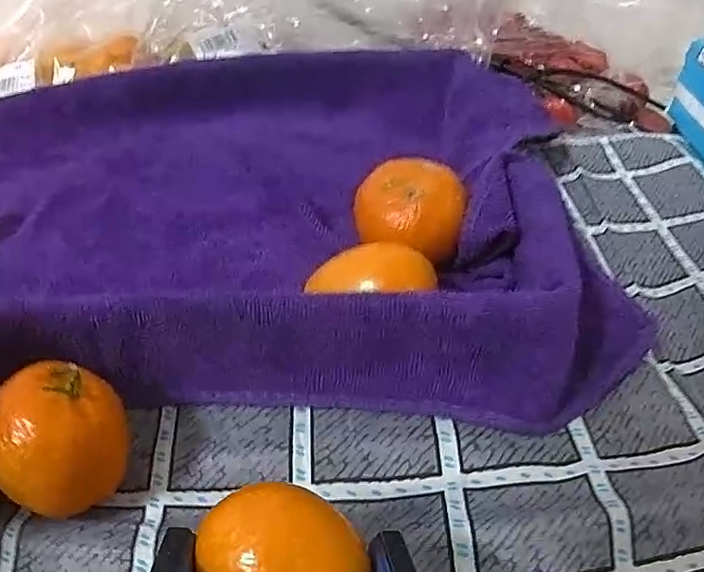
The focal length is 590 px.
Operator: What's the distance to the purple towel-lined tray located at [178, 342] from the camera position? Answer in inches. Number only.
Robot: 6.4
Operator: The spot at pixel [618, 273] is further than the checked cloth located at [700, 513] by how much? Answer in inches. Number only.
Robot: 3.5
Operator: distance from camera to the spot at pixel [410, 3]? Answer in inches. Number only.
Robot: 12.4
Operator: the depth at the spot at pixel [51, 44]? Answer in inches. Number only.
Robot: 14.2
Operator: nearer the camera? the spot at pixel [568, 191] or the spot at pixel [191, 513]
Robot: spot at pixel [191, 513]
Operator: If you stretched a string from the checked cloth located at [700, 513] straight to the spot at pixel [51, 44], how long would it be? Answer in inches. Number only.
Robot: 17.9
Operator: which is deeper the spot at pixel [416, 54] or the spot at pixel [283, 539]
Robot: spot at pixel [416, 54]
